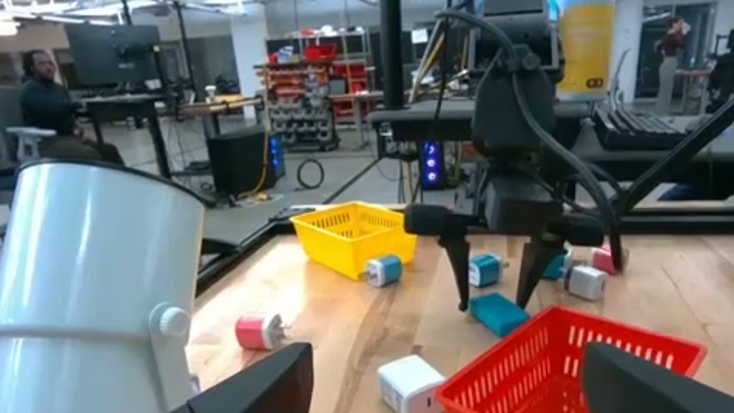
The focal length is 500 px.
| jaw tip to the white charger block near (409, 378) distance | 26.1 centimeters |
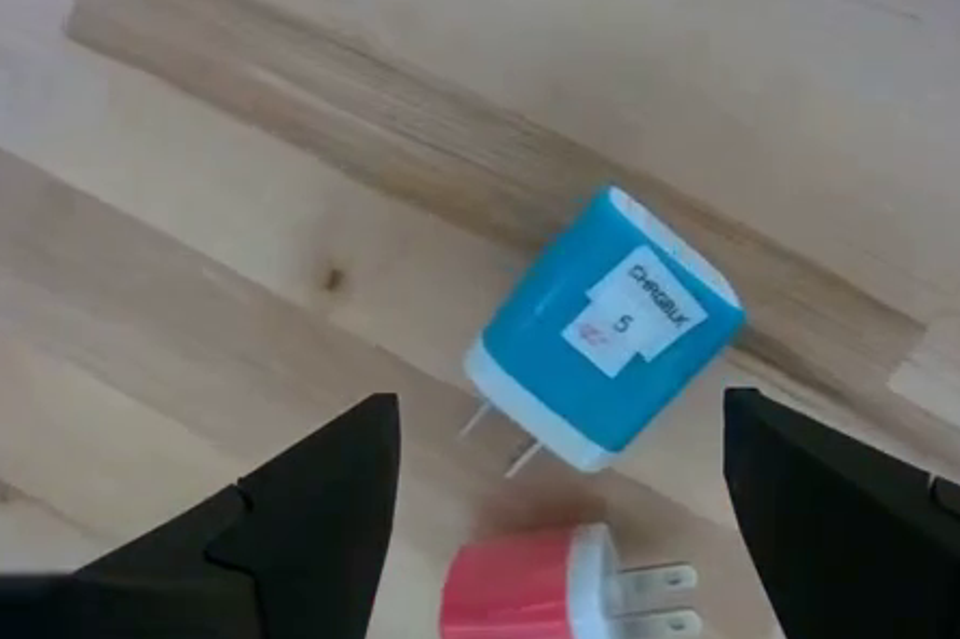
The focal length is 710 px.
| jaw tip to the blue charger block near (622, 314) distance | 2.0 centimeters |
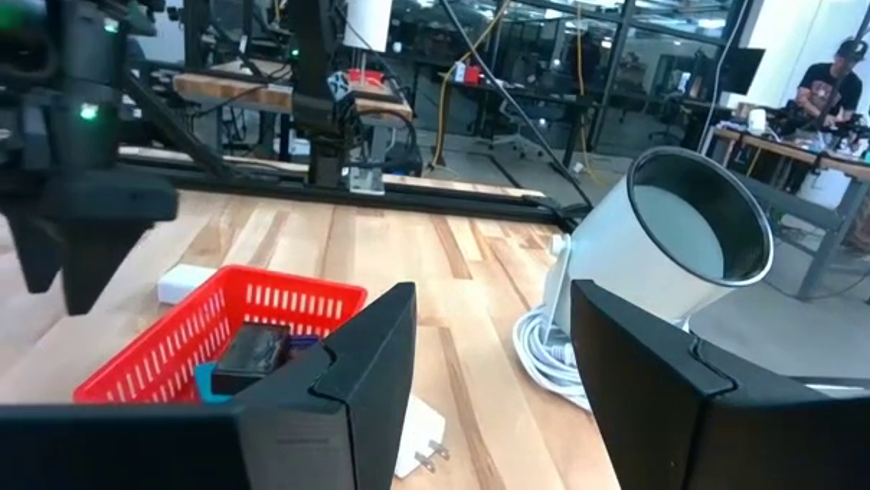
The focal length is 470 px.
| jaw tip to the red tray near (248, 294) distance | 30.9 centimeters |
